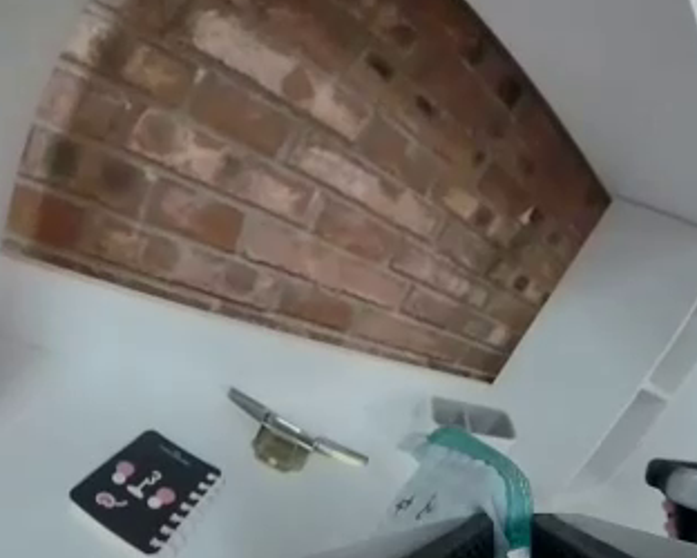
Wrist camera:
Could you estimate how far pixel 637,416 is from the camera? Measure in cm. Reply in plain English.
Looking through the camera, pixel 637,416 is about 48.0 centimeters away.
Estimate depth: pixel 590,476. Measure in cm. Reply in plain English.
The depth of pixel 590,476 is 49.7 centimeters.
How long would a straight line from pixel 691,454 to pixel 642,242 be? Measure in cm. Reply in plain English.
The distance from pixel 691,454 to pixel 642,242 is 60.3 centimeters.
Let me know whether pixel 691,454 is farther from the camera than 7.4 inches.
Yes
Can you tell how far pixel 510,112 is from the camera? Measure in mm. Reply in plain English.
The range from the camera to pixel 510,112 is 466 millimeters.
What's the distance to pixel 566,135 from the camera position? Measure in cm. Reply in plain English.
The camera sees pixel 566,135 at a depth of 50.0 centimeters.
